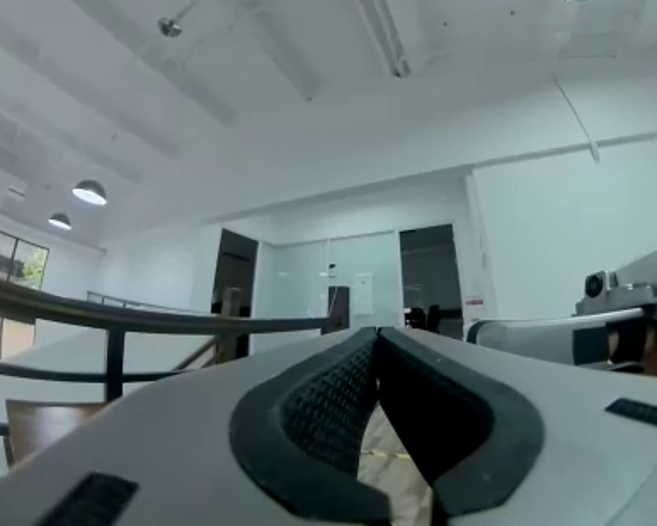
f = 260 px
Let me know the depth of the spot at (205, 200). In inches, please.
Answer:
162.2 inches
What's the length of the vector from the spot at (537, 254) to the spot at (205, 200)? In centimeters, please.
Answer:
462.6 centimeters
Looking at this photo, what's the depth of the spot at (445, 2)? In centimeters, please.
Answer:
166.9 centimeters
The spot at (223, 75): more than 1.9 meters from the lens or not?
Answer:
yes
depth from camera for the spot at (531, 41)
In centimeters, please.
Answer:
174.0 centimeters
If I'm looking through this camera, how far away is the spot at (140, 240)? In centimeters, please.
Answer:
537.3 centimeters
